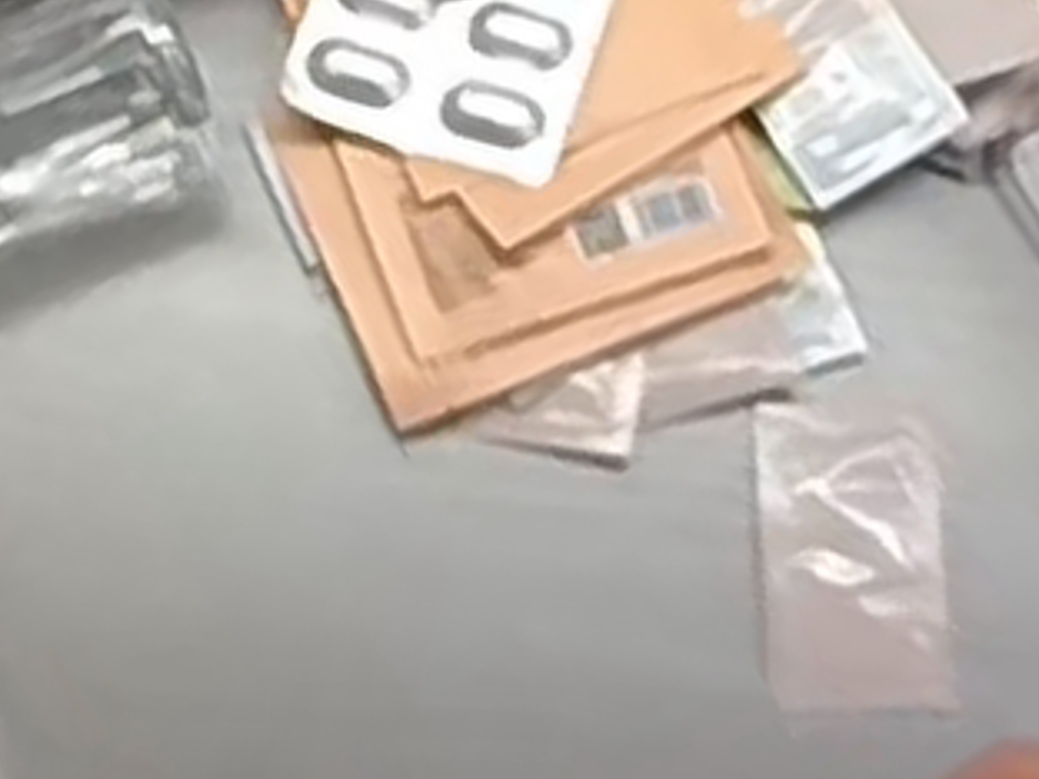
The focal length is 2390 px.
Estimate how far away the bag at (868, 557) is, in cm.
65.9
